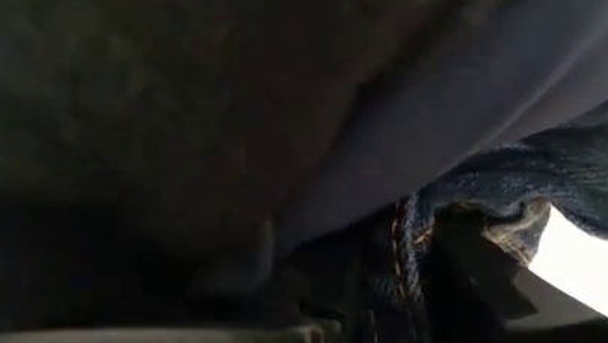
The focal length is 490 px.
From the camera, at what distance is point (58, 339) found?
3.6 cm

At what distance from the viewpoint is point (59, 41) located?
71 millimetres

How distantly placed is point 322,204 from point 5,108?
0.051m

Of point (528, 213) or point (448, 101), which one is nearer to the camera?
point (448, 101)

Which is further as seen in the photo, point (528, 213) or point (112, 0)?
point (528, 213)

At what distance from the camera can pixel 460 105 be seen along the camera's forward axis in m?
0.077

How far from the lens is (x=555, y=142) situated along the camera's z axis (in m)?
0.094

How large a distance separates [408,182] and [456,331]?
0.98 inches

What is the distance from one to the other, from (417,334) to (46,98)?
2.71 inches

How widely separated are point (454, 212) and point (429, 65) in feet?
0.112

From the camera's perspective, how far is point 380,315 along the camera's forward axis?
84mm

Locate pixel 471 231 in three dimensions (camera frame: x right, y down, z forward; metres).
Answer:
(0.030, 0.011, 0.087)

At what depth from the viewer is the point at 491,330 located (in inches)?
2.36

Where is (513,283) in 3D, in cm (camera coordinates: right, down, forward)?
(2.9, 1.6, 6.7)

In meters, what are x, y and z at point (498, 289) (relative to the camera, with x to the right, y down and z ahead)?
(0.027, 0.016, 0.066)

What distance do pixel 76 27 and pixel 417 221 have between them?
6.3 centimetres

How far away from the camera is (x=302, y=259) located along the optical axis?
7.8 centimetres

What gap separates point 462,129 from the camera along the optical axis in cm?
7.8

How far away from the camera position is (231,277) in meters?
0.087
